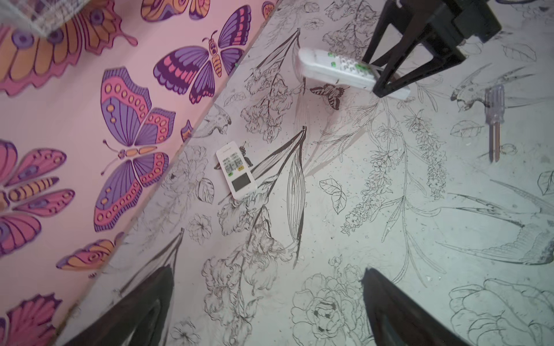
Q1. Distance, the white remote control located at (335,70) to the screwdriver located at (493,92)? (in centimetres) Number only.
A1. 35.2

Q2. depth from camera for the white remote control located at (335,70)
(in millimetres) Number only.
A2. 234

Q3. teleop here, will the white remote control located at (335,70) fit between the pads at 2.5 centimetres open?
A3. no

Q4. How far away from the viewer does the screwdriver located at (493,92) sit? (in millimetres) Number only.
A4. 354

